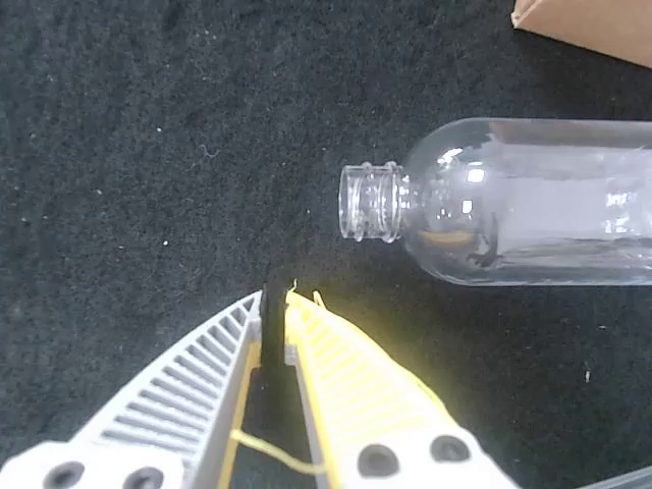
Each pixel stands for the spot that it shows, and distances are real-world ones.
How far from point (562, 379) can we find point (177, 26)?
16.3 centimetres

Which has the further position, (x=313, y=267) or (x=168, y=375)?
(x=313, y=267)

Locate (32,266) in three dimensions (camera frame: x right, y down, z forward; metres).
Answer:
(-0.085, 0.008, 0.140)

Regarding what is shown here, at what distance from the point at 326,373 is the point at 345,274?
0.157ft

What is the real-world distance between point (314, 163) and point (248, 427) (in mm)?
83

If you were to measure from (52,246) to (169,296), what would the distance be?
0.04 meters

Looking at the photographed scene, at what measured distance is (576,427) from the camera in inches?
5.61

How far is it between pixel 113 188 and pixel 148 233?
1.8 centimetres

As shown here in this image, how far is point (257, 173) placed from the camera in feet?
0.48

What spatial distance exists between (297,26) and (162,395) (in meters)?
0.12

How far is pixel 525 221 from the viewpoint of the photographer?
112 mm

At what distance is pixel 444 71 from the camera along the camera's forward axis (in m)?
0.15

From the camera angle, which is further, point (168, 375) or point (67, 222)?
point (67, 222)

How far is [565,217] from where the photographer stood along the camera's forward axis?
4.39 inches

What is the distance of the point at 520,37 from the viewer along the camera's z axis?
153 mm

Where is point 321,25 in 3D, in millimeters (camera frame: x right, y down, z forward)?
(2, -69, 150)

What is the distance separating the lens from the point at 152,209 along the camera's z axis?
14.3 cm

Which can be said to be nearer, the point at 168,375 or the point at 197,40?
the point at 168,375

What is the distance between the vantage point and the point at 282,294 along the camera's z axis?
5.61 inches

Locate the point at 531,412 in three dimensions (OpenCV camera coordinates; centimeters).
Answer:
(6.6, 5.3, 14.2)

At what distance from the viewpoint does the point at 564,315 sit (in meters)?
0.14
